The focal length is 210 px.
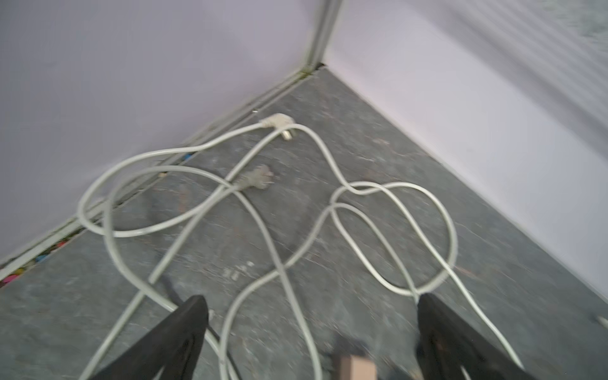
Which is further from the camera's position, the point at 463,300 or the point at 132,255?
the point at 463,300

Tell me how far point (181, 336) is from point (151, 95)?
29.2 centimetres

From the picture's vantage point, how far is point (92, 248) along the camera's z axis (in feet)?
0.781

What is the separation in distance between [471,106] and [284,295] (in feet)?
1.519

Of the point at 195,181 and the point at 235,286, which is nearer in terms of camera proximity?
the point at 235,286

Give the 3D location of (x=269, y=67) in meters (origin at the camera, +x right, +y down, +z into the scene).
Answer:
(-0.076, -0.222, 0.425)

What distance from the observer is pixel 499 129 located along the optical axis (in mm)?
408

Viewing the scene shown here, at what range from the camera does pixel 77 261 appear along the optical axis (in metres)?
0.230

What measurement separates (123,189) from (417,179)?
485mm

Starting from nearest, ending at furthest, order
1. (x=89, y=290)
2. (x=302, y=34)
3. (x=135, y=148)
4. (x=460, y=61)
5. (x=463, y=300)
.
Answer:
(x=89, y=290)
(x=135, y=148)
(x=463, y=300)
(x=460, y=61)
(x=302, y=34)

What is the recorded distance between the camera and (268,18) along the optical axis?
34.3cm

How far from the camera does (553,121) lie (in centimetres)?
35.9

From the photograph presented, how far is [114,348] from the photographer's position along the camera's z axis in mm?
210

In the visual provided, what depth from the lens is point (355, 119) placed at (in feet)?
1.502

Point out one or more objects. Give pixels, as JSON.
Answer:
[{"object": "small tan block", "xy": [357, 368]}]

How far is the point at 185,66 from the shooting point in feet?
0.929

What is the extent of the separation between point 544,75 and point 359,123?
0.290m

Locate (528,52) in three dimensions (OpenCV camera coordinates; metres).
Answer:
(0.338, -0.192, 0.326)
